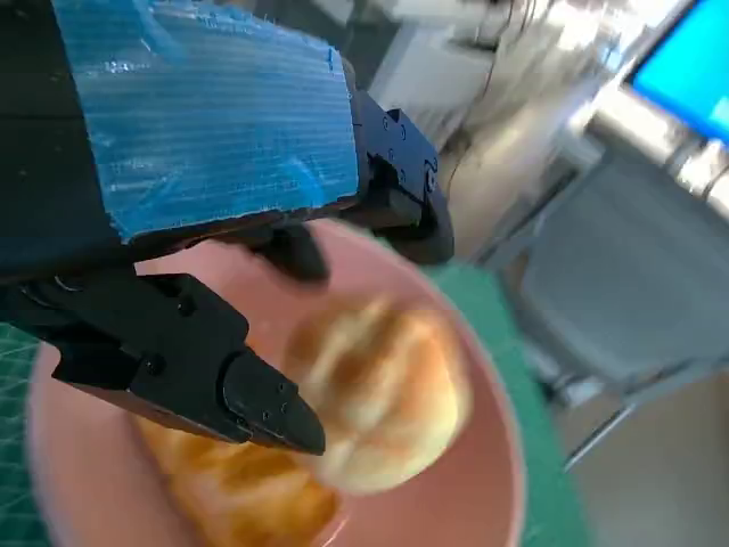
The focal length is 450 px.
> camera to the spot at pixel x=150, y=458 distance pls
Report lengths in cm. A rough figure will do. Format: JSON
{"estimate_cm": 19}
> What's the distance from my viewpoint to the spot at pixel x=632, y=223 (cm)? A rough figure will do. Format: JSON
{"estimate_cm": 88}
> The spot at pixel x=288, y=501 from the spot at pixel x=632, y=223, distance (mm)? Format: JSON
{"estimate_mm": 912}
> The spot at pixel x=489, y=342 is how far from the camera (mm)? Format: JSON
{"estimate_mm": 415}
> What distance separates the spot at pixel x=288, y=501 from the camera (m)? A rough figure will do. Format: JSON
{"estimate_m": 0.19}
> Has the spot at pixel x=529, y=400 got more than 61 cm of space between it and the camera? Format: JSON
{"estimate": false}
